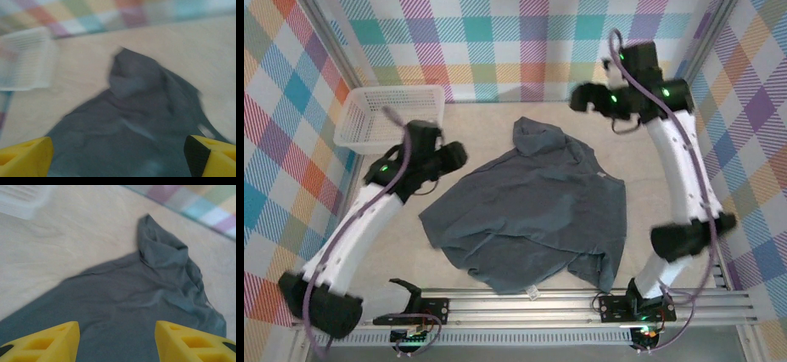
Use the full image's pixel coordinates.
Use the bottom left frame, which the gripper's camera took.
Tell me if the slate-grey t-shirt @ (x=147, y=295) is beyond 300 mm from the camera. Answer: yes
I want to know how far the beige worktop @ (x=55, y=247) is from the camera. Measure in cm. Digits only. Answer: 33.5
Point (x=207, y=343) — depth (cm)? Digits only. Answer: 6.5
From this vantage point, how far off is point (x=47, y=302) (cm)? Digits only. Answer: 29.9
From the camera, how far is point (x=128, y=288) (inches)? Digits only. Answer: 15.2
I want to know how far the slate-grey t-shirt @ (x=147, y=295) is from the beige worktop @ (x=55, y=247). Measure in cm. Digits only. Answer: 26.8
